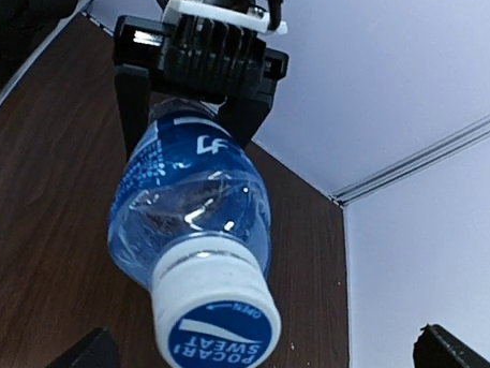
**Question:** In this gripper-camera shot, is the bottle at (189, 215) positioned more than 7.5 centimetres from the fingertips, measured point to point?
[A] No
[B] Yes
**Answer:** A

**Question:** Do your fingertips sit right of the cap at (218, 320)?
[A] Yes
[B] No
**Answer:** A

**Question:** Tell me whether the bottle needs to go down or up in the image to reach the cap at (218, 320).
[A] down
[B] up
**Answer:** A

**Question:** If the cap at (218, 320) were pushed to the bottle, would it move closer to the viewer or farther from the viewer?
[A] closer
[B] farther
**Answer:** B

